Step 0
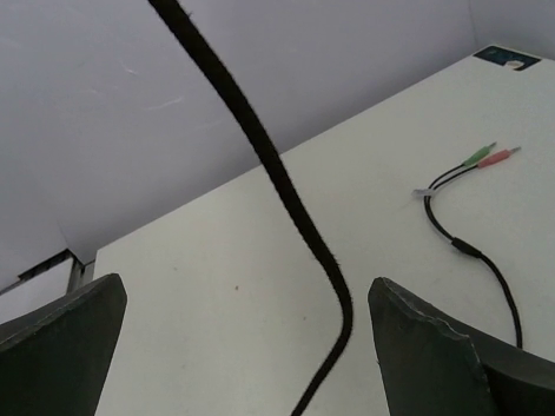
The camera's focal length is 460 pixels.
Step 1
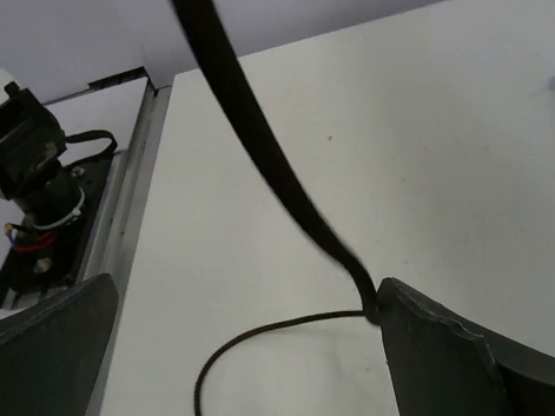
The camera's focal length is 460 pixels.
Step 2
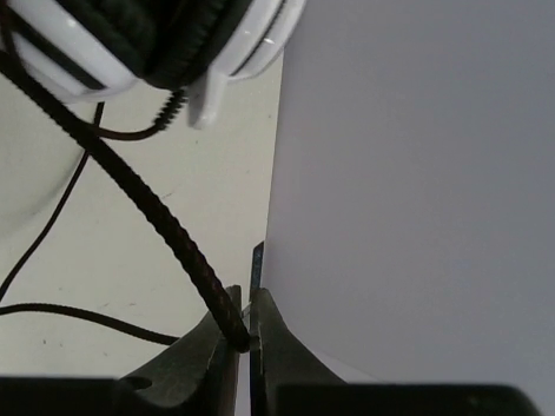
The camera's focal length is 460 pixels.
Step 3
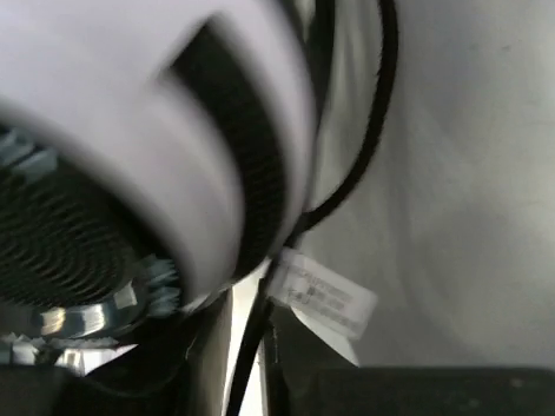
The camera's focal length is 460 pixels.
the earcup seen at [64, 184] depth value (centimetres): 6.4
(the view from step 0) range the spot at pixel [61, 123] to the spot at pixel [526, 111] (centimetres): 61.0
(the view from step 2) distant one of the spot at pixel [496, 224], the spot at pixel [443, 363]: spot at pixel [443, 363]
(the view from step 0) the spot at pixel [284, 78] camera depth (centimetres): 70.8
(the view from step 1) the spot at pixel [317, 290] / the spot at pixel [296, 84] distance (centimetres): 32.3
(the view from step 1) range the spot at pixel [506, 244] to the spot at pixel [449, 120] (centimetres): 16.6
